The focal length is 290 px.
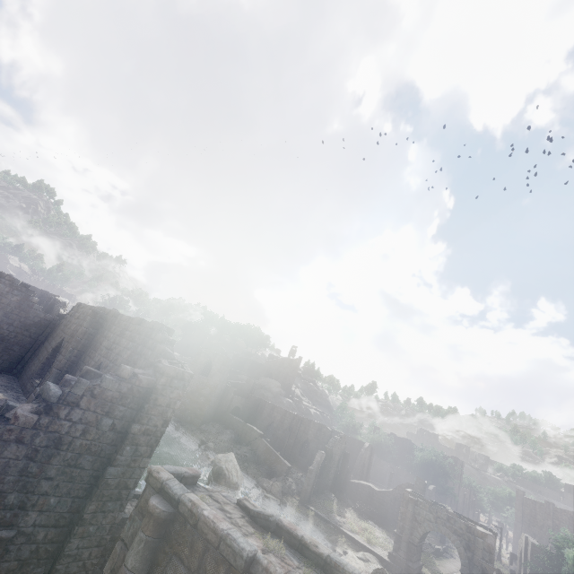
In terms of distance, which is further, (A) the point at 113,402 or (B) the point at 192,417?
(B) the point at 192,417

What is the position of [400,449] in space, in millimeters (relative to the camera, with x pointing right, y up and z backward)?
(30291, -43461, -76625)

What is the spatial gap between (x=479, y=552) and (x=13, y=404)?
114ft

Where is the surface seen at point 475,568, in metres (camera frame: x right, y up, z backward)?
(15.68, -23.36, -23.84)

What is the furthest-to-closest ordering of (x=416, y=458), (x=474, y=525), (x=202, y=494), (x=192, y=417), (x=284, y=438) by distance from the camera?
(x=416, y=458) → (x=284, y=438) → (x=192, y=417) → (x=474, y=525) → (x=202, y=494)

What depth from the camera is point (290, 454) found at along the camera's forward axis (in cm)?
4725

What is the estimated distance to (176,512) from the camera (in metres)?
6.38

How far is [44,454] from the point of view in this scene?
8703 mm

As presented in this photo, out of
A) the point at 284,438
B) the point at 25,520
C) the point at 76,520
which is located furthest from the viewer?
the point at 284,438

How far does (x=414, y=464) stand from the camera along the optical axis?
60.0 meters

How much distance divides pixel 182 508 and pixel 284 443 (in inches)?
1877

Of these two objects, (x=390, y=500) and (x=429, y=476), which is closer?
(x=390, y=500)

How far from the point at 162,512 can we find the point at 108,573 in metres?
1.97

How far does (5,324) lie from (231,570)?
26736mm

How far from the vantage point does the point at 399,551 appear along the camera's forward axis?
88.7ft

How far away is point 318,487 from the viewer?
36781 millimetres

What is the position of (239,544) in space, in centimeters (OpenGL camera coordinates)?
(-90, -484, -538)

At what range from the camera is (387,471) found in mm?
61844

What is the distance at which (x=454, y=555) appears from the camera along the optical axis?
38312mm

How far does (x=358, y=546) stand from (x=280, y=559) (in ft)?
99.7

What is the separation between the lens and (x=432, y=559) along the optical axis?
3111 centimetres

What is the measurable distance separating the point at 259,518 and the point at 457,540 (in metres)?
29.0

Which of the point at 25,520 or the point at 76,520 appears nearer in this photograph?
the point at 25,520
